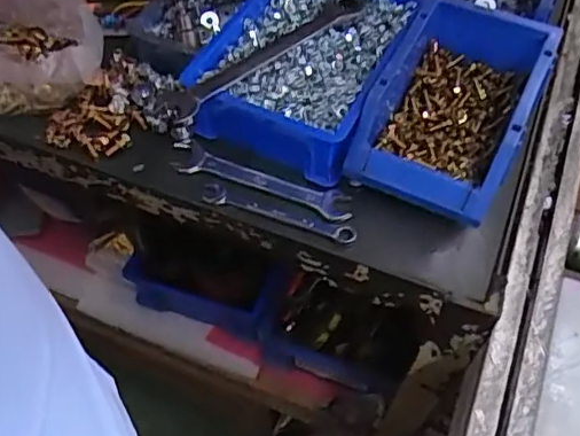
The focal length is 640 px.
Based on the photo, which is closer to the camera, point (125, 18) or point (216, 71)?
point (216, 71)

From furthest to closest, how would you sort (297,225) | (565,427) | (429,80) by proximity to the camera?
(429,80) > (297,225) > (565,427)

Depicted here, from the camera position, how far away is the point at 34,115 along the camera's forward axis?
562 mm

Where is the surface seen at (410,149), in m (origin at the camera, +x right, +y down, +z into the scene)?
(0.098, -0.056, 0.527)

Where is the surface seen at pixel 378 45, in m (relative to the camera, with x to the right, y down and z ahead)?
(0.076, -0.149, 0.555)

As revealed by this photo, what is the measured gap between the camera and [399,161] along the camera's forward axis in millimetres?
516

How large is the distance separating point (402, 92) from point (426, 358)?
8.91 inches

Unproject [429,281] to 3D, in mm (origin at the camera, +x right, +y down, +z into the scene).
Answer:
(101, 46, 472)

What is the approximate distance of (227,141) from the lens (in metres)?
0.557

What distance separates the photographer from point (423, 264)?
1.595 feet

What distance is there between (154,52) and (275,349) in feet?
1.321

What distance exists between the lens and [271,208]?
514 millimetres

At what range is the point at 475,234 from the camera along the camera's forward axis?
0.498 m

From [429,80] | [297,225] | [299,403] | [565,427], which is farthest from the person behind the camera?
[299,403]

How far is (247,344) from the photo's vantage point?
879mm

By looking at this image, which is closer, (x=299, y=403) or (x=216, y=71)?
(x=216, y=71)

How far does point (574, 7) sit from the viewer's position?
0.664 metres

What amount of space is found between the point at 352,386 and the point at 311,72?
443 millimetres

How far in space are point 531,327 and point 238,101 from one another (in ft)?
0.911

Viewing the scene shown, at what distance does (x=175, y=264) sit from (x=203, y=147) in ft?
0.906

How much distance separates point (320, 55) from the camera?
550 millimetres

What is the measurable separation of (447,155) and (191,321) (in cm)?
48.5
